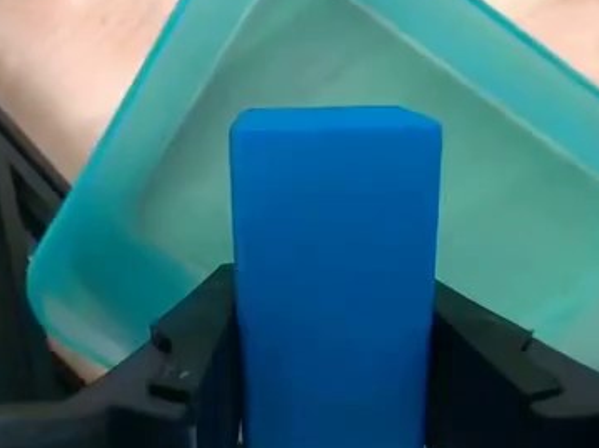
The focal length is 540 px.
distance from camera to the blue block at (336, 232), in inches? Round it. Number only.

3

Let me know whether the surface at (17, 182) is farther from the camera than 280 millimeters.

No.

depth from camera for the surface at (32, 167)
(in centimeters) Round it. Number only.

18

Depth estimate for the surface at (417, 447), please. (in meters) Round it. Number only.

0.09

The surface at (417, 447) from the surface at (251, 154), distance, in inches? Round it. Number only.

2

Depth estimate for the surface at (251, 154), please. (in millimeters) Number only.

77

